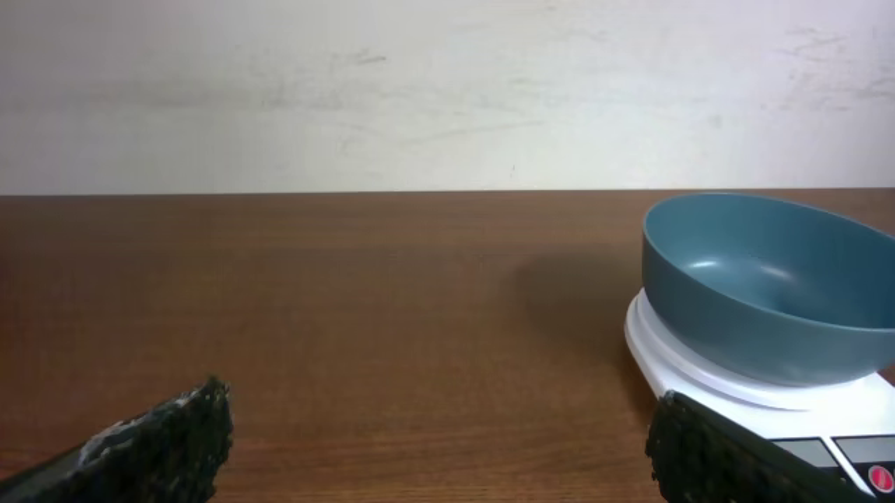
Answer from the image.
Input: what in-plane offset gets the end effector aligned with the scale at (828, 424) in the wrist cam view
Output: Approximately 22.8 cm right and 13.8 cm down.
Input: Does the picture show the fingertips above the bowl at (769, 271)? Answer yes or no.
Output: No.
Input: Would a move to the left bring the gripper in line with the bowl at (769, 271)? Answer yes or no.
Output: no
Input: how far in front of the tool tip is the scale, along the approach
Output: About 12.6 cm along the axis.
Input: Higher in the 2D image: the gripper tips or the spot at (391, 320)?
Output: The spot at (391, 320) is higher in the 2D image.
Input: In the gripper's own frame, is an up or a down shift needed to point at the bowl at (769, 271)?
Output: You'd move down.
